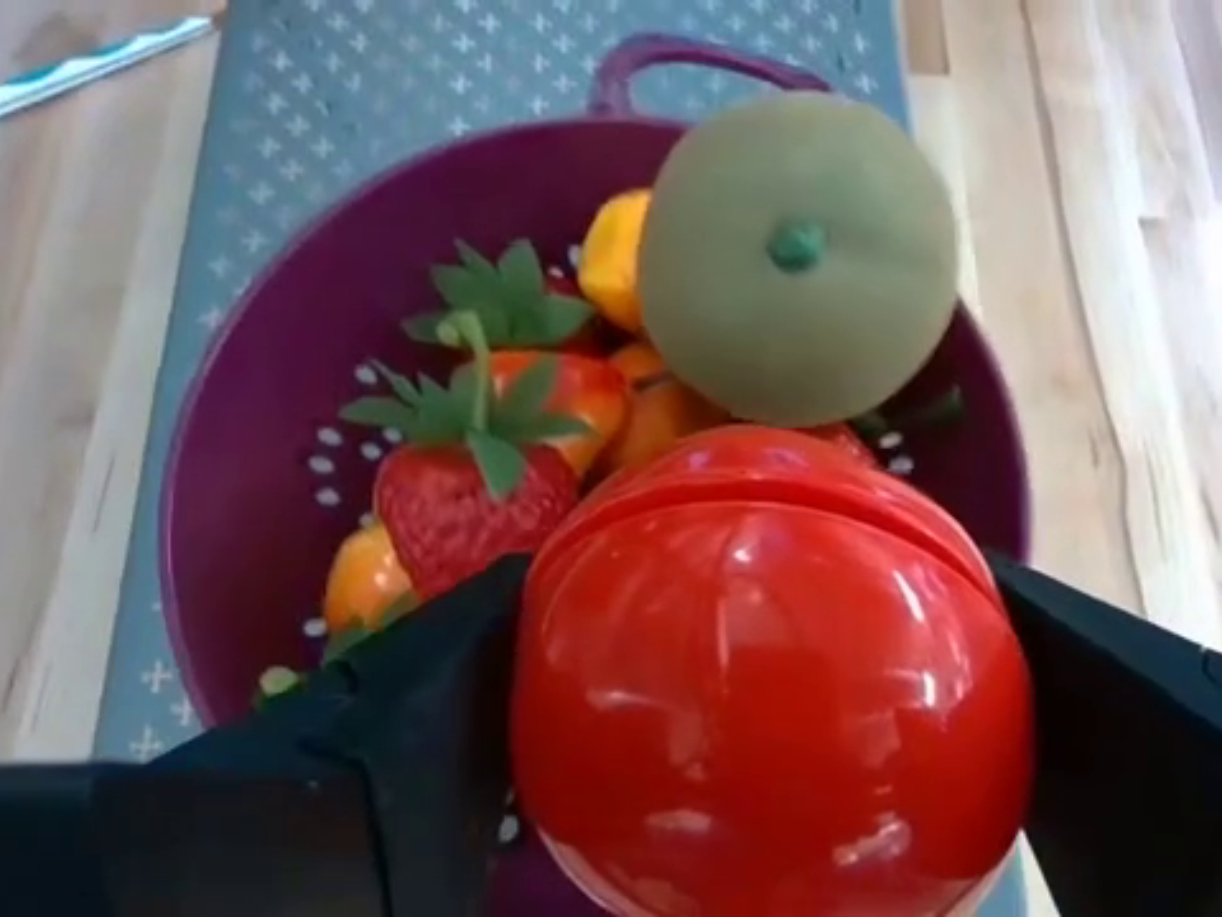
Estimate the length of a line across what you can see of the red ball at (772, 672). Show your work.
Actual size ≈ 5.1 cm
Opposite edges: (518, 672), (1027, 672)
Apparent size = 1027 − 518 = 509 px
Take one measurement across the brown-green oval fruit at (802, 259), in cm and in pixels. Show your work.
Actual size ≈ 4.8 cm
Opposite edges: (640, 259), (955, 259)
Apparent size = 955 − 640 = 315 px
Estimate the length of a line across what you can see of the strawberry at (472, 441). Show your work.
Actual size ≈ 3.1 cm
Opposite edges: (375, 490), (546, 404)
Apparent size = √((546 − 375)² + (490 − 404)²) = 191 px
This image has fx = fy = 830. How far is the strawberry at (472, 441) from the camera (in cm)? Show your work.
Distance from the camera = focal length × actual size ÷ apparent size = 830 × 3.1 ÷ 191 = 13.5 cm
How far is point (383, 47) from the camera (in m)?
0.257
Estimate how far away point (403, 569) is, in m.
0.132
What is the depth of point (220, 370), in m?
0.150
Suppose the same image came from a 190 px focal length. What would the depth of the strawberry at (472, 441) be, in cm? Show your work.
Distance from the camera = focal length × actual size ÷ apparent size = 190 × 3.1 ÷ 191 = 3.1 cm
